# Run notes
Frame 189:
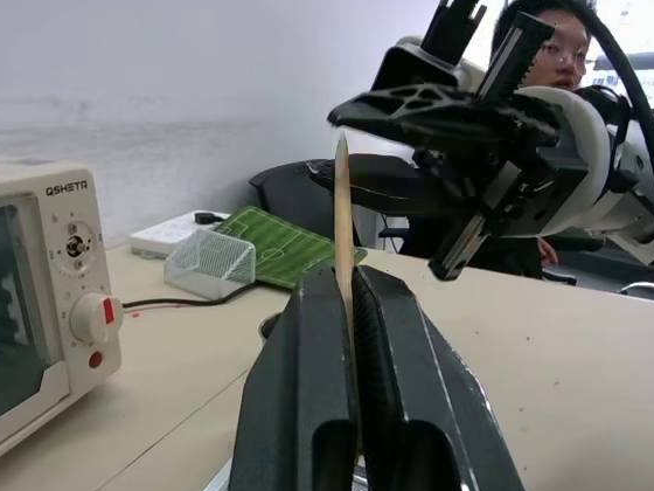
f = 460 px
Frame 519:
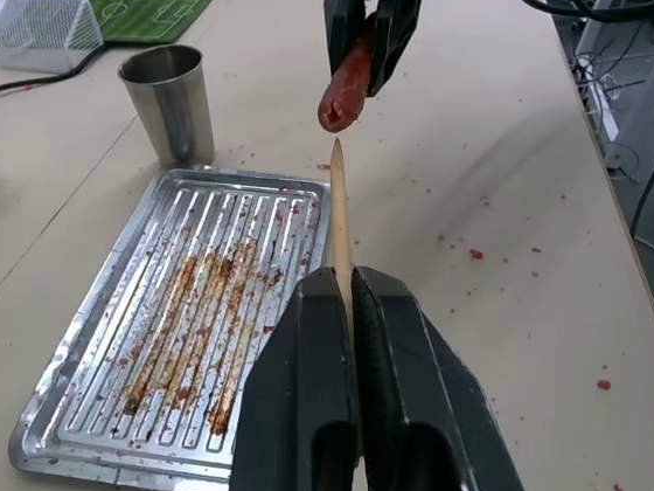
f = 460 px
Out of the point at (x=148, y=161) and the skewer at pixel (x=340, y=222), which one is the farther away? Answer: the point at (x=148, y=161)
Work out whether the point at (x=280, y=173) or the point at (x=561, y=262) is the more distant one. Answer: the point at (x=280, y=173)
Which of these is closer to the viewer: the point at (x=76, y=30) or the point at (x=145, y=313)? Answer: the point at (x=145, y=313)
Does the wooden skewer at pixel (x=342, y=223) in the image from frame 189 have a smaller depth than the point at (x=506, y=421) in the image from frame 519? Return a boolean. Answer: true
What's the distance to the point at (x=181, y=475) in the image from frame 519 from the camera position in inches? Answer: approximately 7.9 in
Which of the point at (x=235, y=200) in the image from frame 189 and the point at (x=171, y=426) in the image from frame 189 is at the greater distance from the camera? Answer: the point at (x=235, y=200) in the image from frame 189
